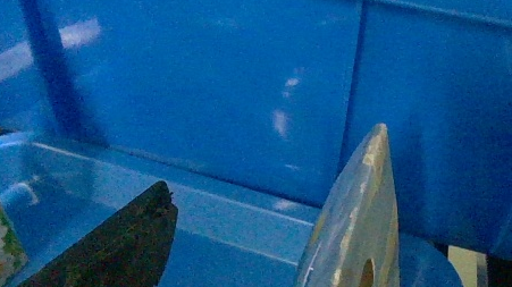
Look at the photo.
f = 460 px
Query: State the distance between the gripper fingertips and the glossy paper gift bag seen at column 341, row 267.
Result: 0.016 meters
